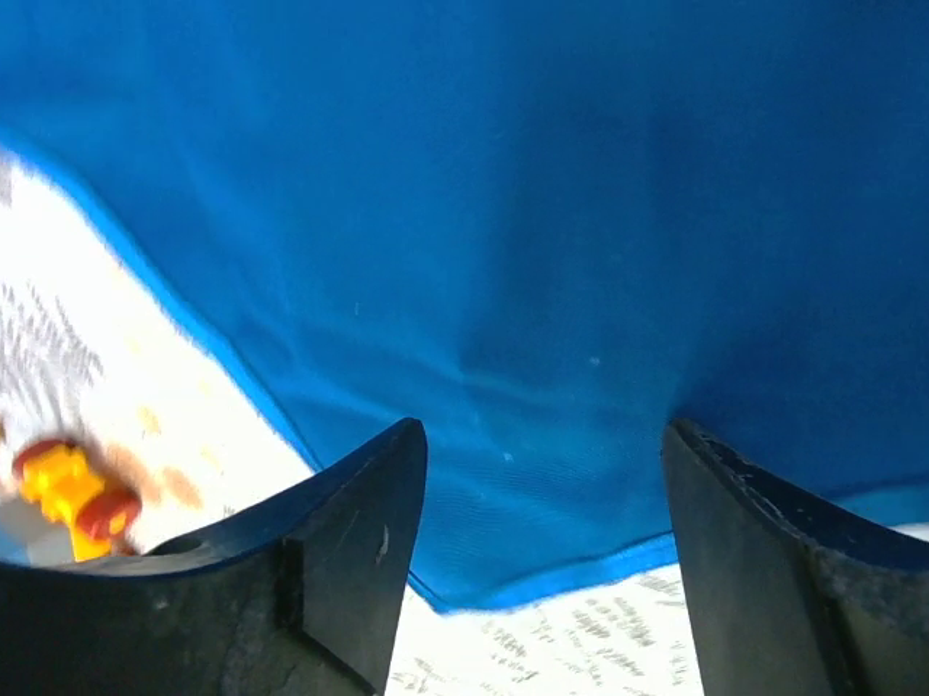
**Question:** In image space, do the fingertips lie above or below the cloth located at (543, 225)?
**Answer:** Below.

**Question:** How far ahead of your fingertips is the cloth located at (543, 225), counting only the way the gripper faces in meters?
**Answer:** 0.03

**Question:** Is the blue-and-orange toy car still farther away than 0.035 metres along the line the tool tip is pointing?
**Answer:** Yes.

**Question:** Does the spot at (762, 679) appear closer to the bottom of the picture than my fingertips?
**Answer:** Yes.

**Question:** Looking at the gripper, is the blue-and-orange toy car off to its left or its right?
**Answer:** left

